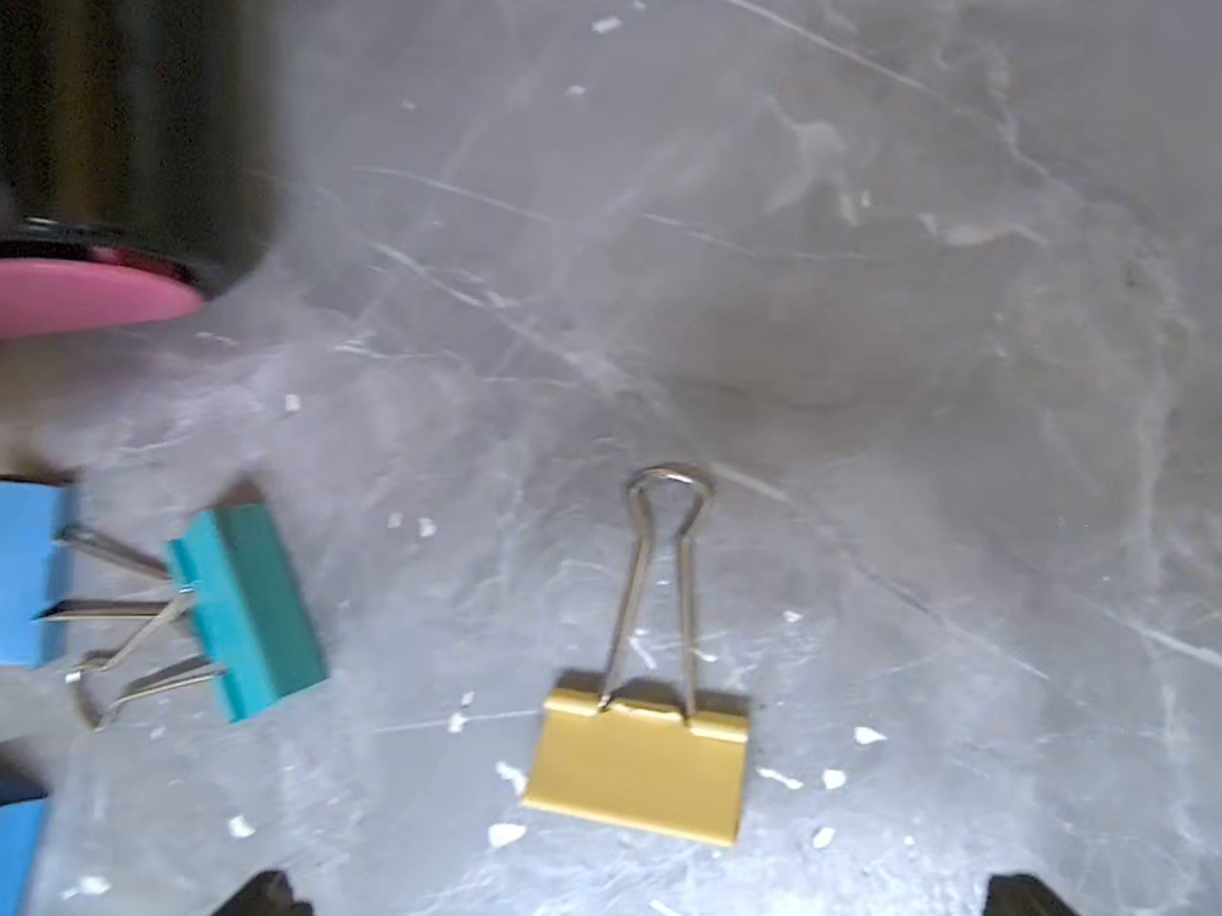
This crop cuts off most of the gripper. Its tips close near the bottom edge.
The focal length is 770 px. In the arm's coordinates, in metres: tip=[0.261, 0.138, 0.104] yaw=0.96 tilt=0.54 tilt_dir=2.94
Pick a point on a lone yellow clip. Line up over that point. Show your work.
Lone yellow clip: pixel (637, 766)
Going straight down, the gripper lands at: (725, 707)
Offset right in the picture ≈ -0.021 m
Offset up in the picture ≈ -0.012 m
Picture right, in the arm's axes = (cos(yaw), sin(yaw)) = (cos(0.96), sin(0.96)) = (0.574, 0.819)
Picture up, in the arm's axes = (-sin(yaw), cos(yaw)) = (-0.819, 0.574)
Move = offset right * picture right + offset up * picture up = -0.021 * (0.574, 0.819) + (-0.012) * (-0.819, 0.574) = (-0.002, -0.024) m
New position = tip + move = (0.261, 0.138) + (-0.002, -0.024) = (0.259, 0.114) m
Length of the move = sqrt((-0.002)^2 + (-0.024)^2) = 0.024 m
Lined up to begin with (within 0.02 m)? 0.024 >= 0.02, so no
